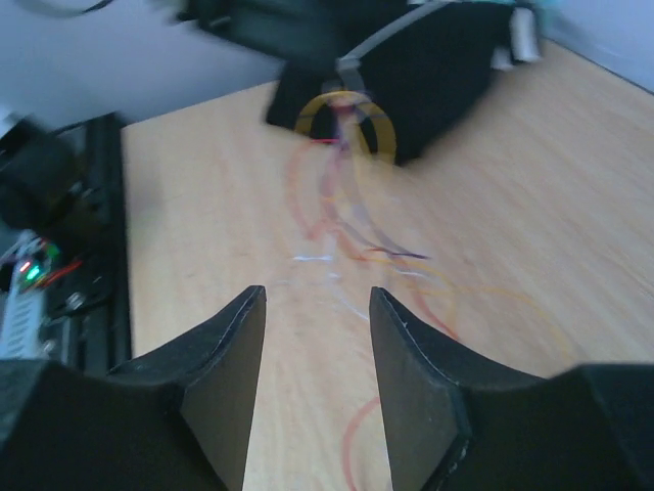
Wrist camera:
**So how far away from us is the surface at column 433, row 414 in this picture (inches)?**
Close to 2.7 in.

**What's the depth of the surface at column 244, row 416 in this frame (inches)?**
About 4.4 in.

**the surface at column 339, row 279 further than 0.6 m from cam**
No.

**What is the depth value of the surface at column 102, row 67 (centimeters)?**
Somewhere near 63.6 cm.

